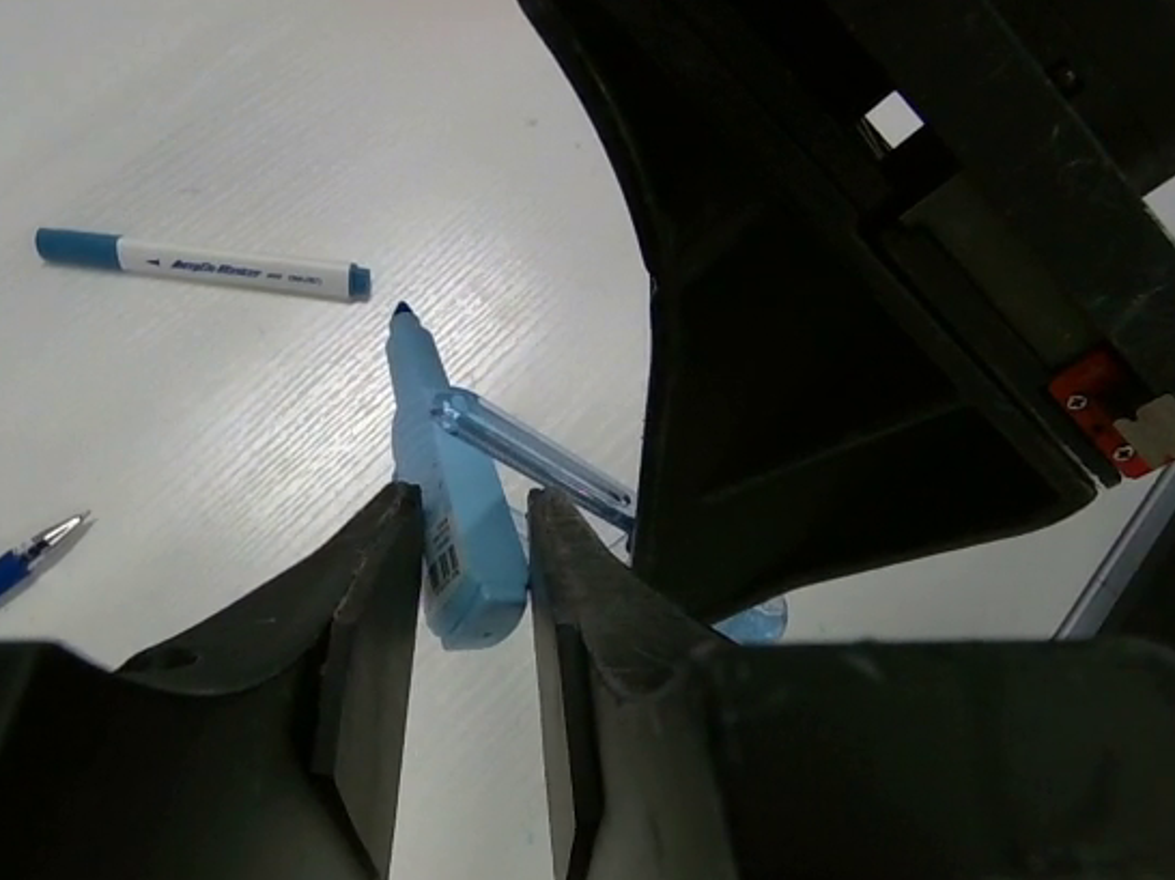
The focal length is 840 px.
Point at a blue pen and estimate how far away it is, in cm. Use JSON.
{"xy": [474, 560], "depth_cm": 13.7}
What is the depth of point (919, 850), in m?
0.029
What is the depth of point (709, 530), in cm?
14.2
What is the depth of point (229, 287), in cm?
31.5
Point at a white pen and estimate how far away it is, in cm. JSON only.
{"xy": [308, 278], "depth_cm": 31.1}
